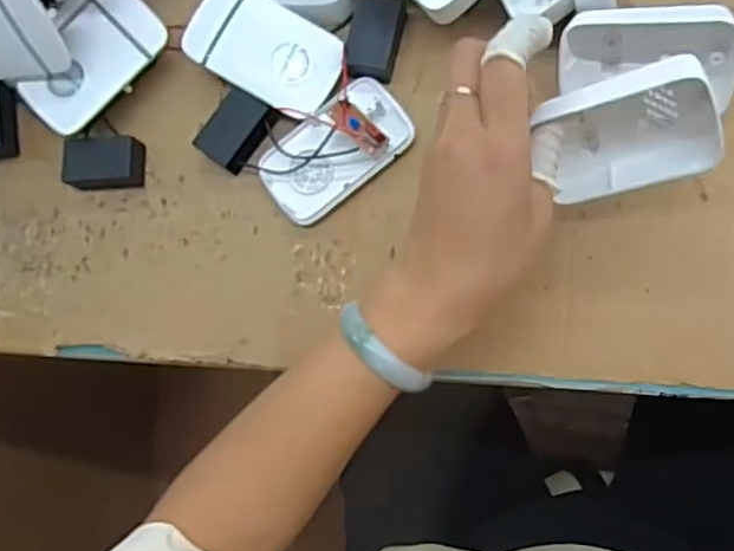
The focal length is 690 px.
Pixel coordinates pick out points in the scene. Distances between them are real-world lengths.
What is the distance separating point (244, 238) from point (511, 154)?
214 millimetres

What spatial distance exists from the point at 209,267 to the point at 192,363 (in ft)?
0.204

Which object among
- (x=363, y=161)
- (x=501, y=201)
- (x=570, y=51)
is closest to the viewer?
(x=501, y=201)

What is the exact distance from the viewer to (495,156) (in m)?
0.307

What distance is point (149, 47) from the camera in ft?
1.587

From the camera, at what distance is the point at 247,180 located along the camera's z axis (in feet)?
1.539

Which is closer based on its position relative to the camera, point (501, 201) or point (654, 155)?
point (501, 201)

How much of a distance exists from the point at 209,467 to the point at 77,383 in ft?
2.754

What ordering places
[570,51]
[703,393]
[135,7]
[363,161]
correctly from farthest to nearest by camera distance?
[135,7] > [363,161] > [570,51] > [703,393]

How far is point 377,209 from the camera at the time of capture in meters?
0.437

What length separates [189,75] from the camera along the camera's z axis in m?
0.489

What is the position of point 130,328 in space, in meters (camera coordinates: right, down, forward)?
(-0.149, 0.036, 0.472)

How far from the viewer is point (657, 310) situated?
383mm

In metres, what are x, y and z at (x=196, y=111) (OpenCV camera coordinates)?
(-0.108, -0.105, 0.485)

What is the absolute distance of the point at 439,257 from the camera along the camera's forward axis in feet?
1.080

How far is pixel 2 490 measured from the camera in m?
1.002

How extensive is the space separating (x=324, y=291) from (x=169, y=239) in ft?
0.368

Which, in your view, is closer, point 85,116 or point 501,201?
point 501,201

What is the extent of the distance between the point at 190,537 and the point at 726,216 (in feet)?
1.120

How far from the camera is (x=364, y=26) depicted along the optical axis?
452mm

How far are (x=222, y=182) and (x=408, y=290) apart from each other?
0.603ft

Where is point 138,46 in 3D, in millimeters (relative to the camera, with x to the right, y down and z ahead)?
(-141, -144, 484)

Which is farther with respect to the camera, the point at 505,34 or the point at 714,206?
the point at 714,206
